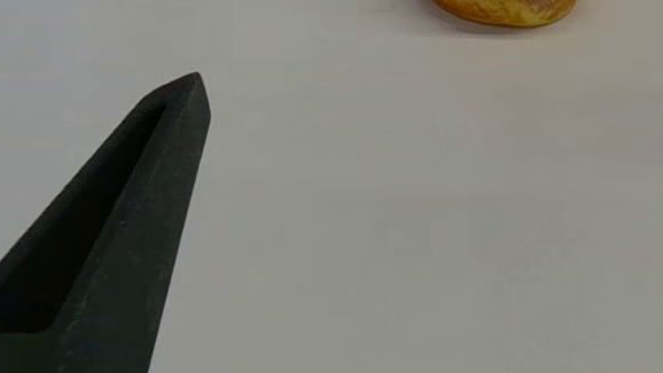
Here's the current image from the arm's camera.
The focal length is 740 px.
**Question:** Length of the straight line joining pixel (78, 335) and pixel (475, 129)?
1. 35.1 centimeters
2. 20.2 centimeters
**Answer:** 2. 20.2 centimeters

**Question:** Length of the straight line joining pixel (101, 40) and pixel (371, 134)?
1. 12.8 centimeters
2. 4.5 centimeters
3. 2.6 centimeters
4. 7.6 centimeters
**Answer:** 1. 12.8 centimeters

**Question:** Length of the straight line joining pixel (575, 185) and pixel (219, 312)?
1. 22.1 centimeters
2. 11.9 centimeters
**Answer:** 2. 11.9 centimeters

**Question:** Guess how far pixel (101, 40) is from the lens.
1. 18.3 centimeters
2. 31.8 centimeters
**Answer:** 2. 31.8 centimeters

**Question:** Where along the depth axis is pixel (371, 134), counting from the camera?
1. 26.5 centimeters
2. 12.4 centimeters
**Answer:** 1. 26.5 centimeters

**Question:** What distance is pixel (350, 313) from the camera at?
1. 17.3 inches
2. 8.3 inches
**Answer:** 2. 8.3 inches

